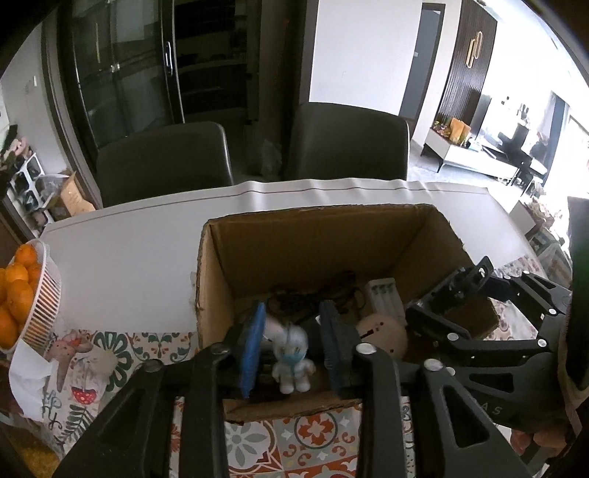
(1) am i right that the spot at (434,318) is further from camera than the spot at (187,281)
Solution: No.
(2) the depth at the spot at (134,357) (millimetres)?
Solution: 228 millimeters.
(3) From the camera's viewpoint, is the spot at (153,340) closer in than the spot at (148,109)?
Solution: Yes.
(4) Find which of the spot at (124,323) and the spot at (212,93) lies farther from the camera.
Solution: The spot at (212,93).
(5) Quick check: how far is the spot at (212,93) from the spot at (434,318) (millimetres)?
Solution: 3079 millimeters.
